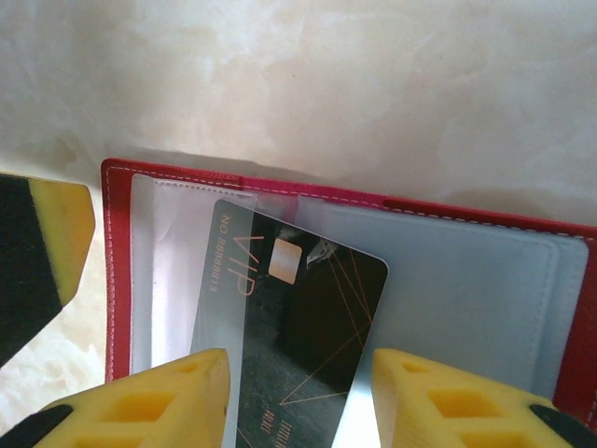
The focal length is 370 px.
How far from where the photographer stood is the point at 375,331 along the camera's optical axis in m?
0.107

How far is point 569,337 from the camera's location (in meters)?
0.088

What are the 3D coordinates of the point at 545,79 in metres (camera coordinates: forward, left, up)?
(0.082, -0.056, 0.033)

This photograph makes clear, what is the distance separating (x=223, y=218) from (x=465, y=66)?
79 millimetres

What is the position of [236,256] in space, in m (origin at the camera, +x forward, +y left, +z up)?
(0.113, 0.019, -0.009)

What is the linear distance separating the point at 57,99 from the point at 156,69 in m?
0.052

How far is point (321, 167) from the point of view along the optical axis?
0.106 metres

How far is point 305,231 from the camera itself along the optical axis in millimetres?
103

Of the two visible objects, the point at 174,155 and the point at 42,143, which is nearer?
the point at 174,155

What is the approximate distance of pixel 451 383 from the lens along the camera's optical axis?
71mm

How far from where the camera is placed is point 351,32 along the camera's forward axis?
9.7cm

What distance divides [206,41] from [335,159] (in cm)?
5.6

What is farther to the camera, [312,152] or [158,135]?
[158,135]

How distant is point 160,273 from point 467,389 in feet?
0.354

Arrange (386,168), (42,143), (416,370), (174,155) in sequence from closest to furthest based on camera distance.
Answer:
(416,370) < (386,168) < (174,155) < (42,143)

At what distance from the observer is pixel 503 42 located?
0.084 metres

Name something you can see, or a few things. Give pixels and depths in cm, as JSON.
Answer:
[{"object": "held card", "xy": [298, 317], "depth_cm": 10.4}, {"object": "wallet", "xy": [485, 280], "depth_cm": 9.3}]

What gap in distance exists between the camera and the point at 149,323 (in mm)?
143
